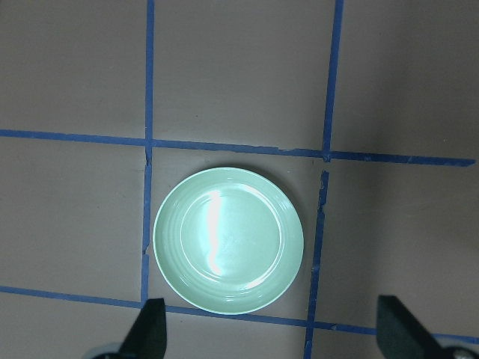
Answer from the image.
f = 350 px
Q: With the gripper opened to 9 cm, will the green plate fit between the fingers? (yes/no)
A: no
Q: How far from the camera would you say the green plate is? I need it in centimetres.
A: roughly 48.3 cm
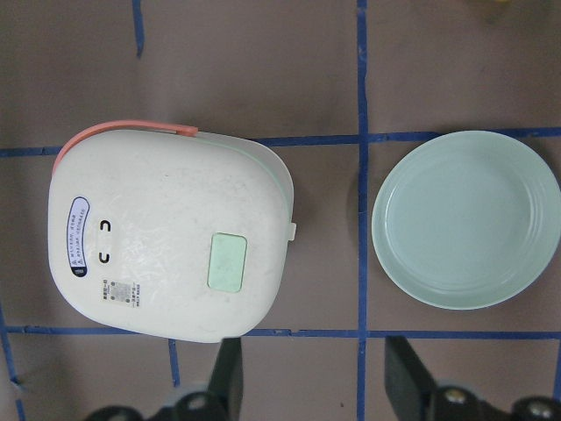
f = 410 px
Q: With the gripper opened to 10 cm, will the cooker fit between the fingers? (yes/no)
A: no
Q: How far from the camera would you say the cooker is? I need it in centimetres.
A: roughly 29.8 cm
